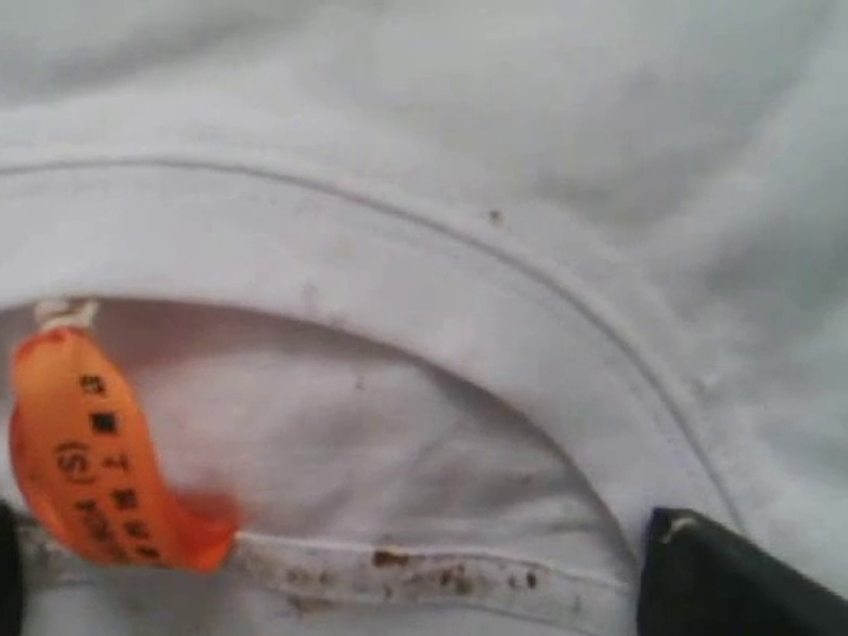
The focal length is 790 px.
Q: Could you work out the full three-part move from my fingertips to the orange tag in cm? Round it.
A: 3 left, 3 up, 2 back
